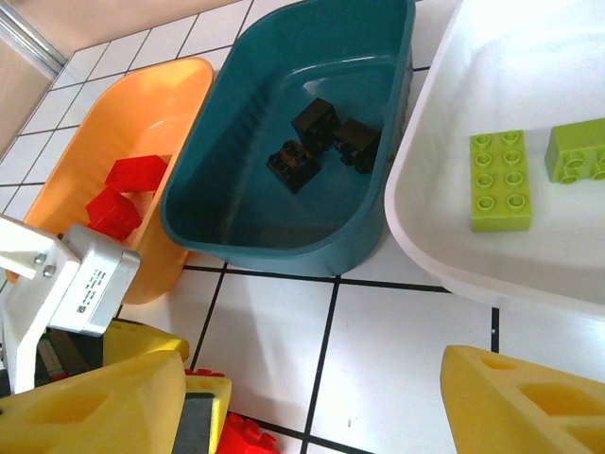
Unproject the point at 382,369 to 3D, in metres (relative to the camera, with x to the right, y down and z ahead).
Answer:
(0.048, 0.083, 0.223)

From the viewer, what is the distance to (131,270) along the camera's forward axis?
0.170 meters

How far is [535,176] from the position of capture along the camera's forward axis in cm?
23.8

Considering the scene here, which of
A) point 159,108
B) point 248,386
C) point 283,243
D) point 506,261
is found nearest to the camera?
point 506,261

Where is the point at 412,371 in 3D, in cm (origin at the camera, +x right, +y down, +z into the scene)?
(6.4, 8.1, 21.6)

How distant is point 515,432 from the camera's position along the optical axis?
0.062m

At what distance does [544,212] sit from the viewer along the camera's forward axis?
225 mm

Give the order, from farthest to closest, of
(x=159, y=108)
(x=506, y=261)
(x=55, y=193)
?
(x=159, y=108)
(x=55, y=193)
(x=506, y=261)

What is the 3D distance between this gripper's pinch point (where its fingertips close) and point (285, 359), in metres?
0.166

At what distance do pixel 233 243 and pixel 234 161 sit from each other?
0.078m

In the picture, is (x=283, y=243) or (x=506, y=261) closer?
(x=506, y=261)

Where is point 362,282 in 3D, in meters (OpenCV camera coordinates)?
(0.041, 0.035, 0.254)

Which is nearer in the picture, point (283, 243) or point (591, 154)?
point (591, 154)

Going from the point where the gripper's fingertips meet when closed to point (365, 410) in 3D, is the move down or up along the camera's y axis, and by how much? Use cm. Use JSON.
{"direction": "down", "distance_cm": 7.0}

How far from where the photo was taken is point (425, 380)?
211 mm

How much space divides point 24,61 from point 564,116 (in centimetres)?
85.0

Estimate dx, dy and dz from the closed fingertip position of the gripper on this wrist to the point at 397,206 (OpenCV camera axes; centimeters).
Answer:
(4.9, -4.7, 10.7)

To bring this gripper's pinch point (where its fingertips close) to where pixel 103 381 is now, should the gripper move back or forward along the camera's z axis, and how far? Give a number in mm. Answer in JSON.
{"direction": "back", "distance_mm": 20}

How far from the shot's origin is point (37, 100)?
65.8cm

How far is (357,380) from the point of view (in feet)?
0.740

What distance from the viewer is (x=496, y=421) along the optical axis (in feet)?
0.221

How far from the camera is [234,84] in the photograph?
0.337 meters

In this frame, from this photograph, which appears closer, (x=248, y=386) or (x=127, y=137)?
(x=248, y=386)

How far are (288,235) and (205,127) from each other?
0.115m

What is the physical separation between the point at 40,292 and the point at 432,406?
7.90 inches

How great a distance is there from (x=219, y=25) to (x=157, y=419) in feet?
1.802

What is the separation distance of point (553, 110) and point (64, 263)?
0.305 metres
